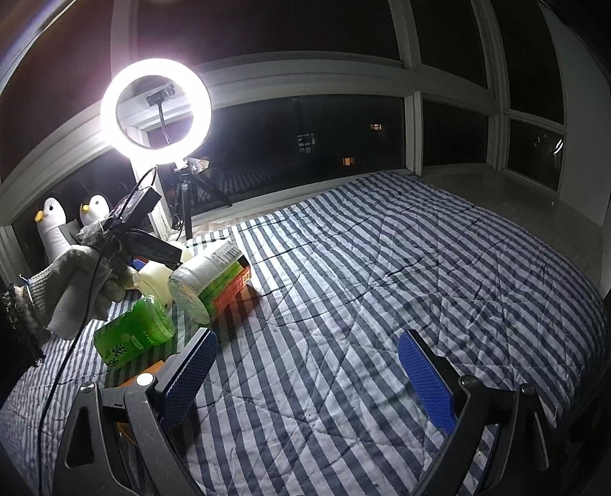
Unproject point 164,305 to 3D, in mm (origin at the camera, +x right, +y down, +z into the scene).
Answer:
(-233, 66, 333)

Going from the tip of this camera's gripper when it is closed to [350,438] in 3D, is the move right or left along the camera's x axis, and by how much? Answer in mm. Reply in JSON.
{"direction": "right", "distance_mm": 38}

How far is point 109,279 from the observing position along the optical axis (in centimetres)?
22.2

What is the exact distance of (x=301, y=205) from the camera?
563mm

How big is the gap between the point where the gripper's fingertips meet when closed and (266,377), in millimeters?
142

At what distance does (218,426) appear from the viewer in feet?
0.61

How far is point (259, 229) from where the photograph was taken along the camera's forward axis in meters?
0.52

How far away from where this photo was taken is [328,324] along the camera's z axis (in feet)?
0.94

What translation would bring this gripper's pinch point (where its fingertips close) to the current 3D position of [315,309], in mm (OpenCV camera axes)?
(10, 23, 181)

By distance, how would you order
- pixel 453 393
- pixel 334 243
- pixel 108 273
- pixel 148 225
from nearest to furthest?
1. pixel 453 393
2. pixel 108 273
3. pixel 334 243
4. pixel 148 225

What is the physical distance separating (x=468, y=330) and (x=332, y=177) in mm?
658

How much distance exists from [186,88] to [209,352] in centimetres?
44.8

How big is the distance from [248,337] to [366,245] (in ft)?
0.84

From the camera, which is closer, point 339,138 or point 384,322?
point 384,322

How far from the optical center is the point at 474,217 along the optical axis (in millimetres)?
386

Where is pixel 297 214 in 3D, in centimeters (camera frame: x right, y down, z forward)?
(-2.3, -11.7, 54.3)

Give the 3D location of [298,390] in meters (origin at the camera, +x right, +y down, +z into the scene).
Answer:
(-0.009, 0.129, 0.218)

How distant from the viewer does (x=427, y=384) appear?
0.08 metres

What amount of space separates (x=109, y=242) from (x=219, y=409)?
22.9 cm

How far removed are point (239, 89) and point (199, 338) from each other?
618mm

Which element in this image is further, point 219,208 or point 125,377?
point 219,208

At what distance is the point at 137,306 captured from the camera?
0.25 m

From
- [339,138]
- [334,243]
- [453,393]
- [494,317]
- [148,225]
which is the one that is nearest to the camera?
[453,393]

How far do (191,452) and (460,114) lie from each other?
1381mm

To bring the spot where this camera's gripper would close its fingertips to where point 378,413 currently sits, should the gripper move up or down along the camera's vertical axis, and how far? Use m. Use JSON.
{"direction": "down", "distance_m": 0.105}

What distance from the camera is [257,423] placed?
7.45 inches

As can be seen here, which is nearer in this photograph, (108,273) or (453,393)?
(453,393)
